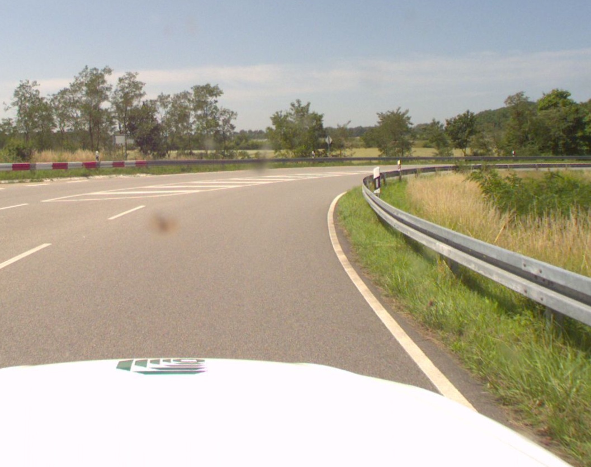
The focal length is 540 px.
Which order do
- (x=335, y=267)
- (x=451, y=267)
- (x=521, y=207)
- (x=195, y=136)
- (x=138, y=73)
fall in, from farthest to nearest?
(x=195, y=136)
(x=138, y=73)
(x=521, y=207)
(x=335, y=267)
(x=451, y=267)

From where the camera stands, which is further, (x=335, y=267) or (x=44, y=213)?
(x=44, y=213)

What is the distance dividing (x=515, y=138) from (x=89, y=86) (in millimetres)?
69205

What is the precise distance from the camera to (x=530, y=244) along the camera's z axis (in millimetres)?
8128

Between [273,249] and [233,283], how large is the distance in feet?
8.34

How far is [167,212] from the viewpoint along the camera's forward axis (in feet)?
45.8

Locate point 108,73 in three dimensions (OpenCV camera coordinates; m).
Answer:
(-13.36, -11.19, 36.21)

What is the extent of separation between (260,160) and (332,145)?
20.4 metres

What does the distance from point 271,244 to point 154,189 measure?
12.3 meters

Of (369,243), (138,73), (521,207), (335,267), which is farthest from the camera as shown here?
(138,73)

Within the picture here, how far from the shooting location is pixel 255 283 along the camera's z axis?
21.9ft

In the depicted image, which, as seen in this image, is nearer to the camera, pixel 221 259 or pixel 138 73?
pixel 221 259

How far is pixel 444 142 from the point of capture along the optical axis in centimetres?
6765

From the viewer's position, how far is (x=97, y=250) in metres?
8.18

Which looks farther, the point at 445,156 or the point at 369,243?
the point at 445,156

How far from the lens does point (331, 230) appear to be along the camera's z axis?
11.9 meters

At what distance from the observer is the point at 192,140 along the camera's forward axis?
141 feet

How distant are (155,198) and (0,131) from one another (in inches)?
919

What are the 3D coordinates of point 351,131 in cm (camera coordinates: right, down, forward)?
(518, -1018, 5717)

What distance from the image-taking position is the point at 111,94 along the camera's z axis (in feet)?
119

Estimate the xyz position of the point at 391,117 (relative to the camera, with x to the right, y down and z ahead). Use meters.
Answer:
(9.28, -12.04, 59.91)

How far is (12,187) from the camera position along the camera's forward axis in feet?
61.0

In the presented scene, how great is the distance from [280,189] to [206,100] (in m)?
23.7
